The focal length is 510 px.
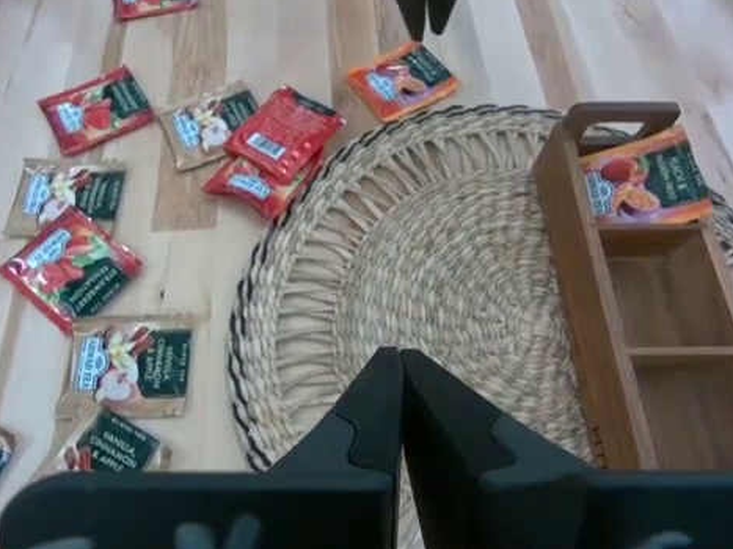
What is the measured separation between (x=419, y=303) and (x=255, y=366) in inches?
4.43

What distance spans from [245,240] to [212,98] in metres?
0.134

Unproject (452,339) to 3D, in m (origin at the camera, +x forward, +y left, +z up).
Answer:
(0.325, -0.054, -0.041)

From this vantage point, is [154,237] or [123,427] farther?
[154,237]

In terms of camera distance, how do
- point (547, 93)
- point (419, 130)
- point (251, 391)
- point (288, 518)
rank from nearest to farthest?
1. point (288, 518)
2. point (251, 391)
3. point (419, 130)
4. point (547, 93)

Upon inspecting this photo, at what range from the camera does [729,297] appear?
290 millimetres

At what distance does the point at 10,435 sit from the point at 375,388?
0.304m

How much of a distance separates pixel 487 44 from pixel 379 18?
0.099 meters

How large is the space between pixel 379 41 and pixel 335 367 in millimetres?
293

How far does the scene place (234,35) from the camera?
0.442 m

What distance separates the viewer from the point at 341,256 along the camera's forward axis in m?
0.349

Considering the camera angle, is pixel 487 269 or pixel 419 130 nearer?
pixel 487 269

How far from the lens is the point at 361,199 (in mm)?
369

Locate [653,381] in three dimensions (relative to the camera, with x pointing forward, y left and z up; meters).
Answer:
(0.305, -0.170, -0.064)

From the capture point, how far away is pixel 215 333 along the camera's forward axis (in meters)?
0.323

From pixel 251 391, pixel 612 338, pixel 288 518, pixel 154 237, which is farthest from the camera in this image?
pixel 154 237

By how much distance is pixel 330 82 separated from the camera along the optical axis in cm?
42.2

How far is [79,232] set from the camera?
1.127ft

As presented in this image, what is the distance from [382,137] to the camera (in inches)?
15.54

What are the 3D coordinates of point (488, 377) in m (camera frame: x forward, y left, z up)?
(0.314, -0.075, -0.063)

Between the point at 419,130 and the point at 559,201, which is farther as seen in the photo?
the point at 419,130

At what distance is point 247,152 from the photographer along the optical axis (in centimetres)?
37.3

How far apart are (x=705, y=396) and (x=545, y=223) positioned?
143 mm
